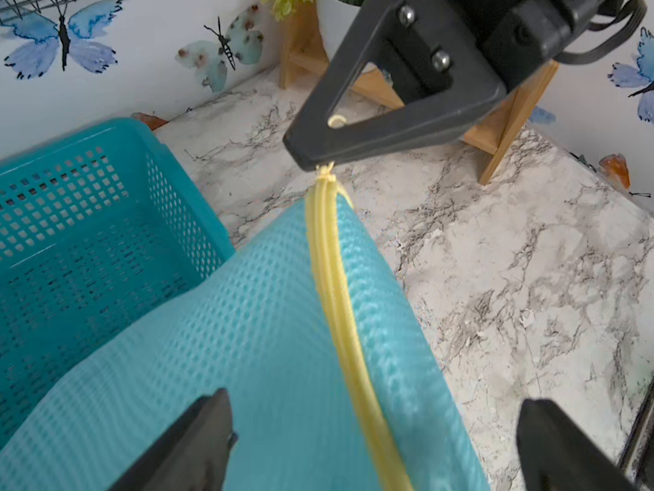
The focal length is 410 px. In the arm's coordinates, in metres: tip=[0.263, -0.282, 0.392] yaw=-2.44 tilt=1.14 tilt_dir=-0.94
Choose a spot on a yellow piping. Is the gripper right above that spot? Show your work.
Yellow piping: at (347, 338)
Going straight down, the gripper lands at: (365, 427)
Gap right in the picture ~ -0.006 m
Gap up in the picture ~ 0.019 m
Picture right, in the arm's axes = (cos(yaw), sin(yaw)) = (cos(-2.44), sin(-2.44)) = (-0.764, -0.645)
Picture up, in the arm's axes = (-sin(yaw), cos(yaw)) = (0.645, -0.764)
Move = gap right * picture right + gap up * picture up = -0.006 * (-0.764, -0.645) + 0.019 * (0.645, -0.764) = (0.017, -0.011) m
New position = tip + move = (0.263, -0.282) + (0.017, -0.011) = (0.280, -0.293) m
Length of the move = sqrt(0.017**2 + (-0.011)**2) = 0.02025 m
Lined up (within 0.02 m)? 0.02025 >= 0.02, so no
